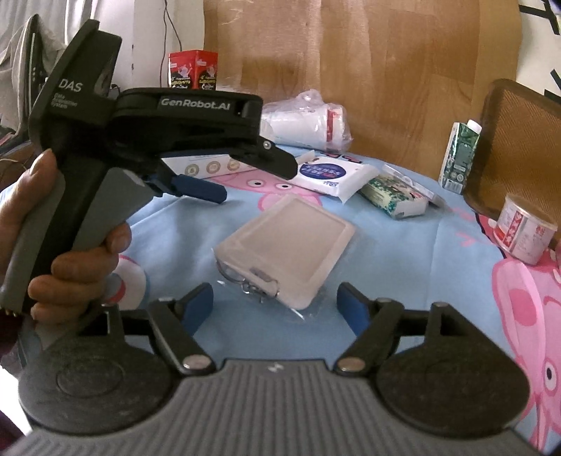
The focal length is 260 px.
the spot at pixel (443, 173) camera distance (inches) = 14.5
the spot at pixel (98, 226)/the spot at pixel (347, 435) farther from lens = spot at pixel (98, 226)
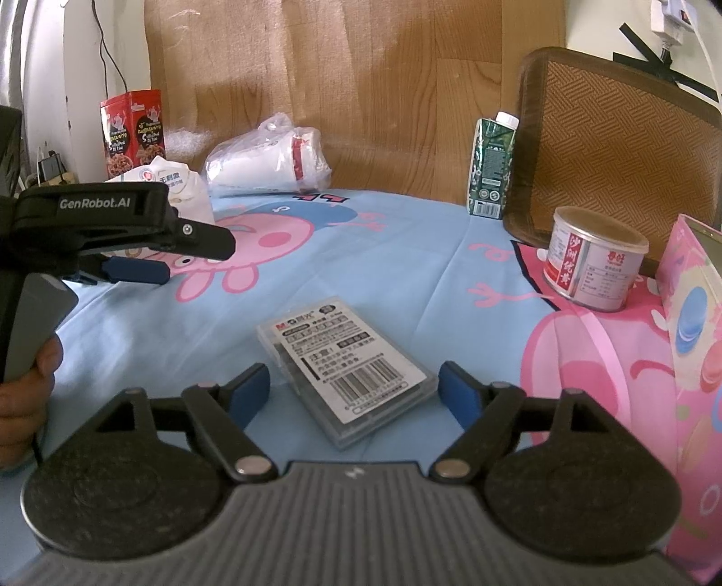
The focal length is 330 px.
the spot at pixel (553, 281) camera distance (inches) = 8.7
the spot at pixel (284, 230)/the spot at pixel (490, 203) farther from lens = spot at pixel (490, 203)
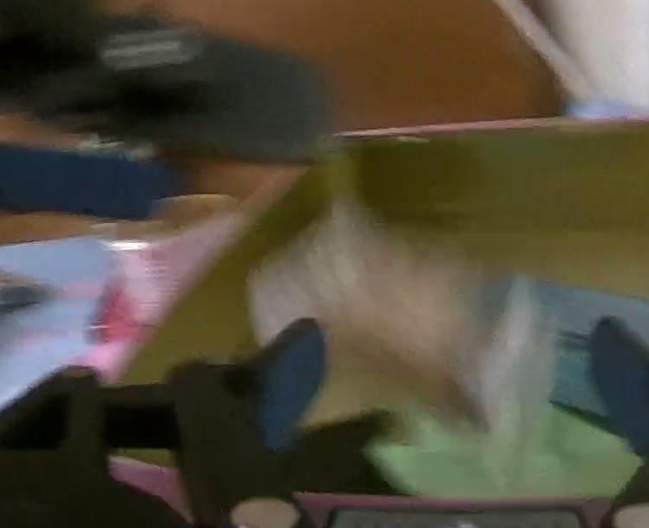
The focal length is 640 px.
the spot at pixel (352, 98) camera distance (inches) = 21.1
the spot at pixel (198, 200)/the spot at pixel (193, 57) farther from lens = spot at pixel (198, 200)
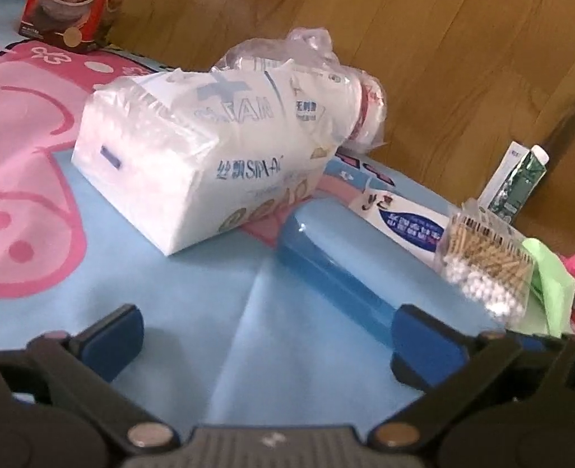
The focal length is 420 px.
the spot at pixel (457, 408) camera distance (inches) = 2.7
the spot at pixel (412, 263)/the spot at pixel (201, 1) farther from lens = spot at pixel (201, 1)
